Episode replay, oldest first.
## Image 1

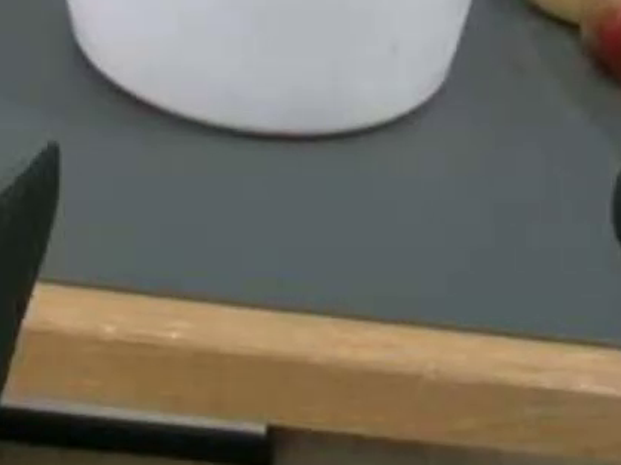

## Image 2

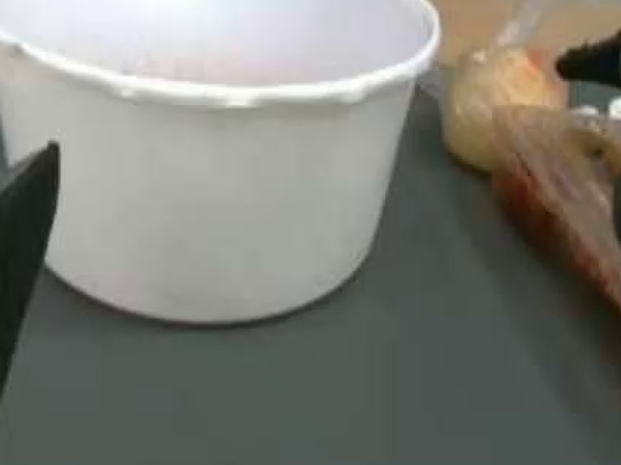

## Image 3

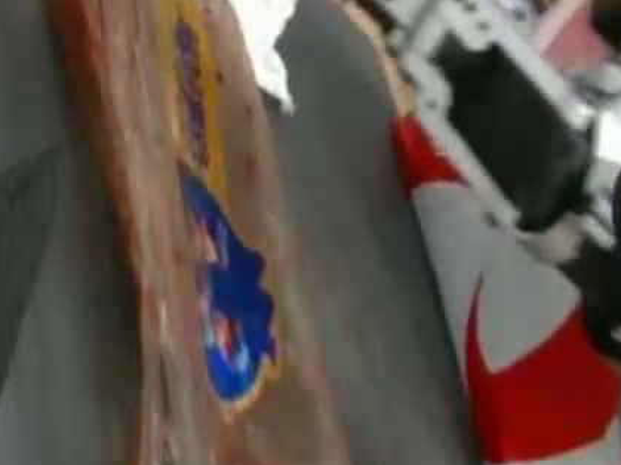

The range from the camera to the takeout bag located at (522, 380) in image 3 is 464 mm.
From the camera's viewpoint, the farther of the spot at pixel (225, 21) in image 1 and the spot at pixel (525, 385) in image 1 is the spot at pixel (225, 21) in image 1.
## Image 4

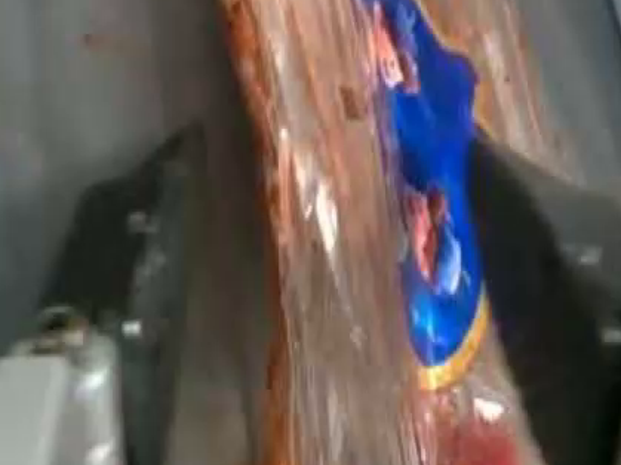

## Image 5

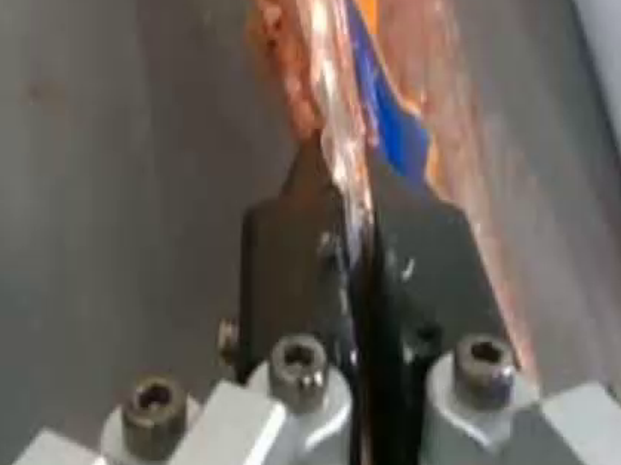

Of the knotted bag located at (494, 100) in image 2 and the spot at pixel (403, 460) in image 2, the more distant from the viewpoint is the knotted bag located at (494, 100) in image 2.
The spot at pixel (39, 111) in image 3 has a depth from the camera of 256 mm.
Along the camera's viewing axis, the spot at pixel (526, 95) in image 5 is 337 mm out.
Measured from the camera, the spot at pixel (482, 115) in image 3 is 232 mm away.
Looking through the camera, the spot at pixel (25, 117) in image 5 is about 142 mm away.
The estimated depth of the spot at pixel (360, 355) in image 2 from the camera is 327 mm.
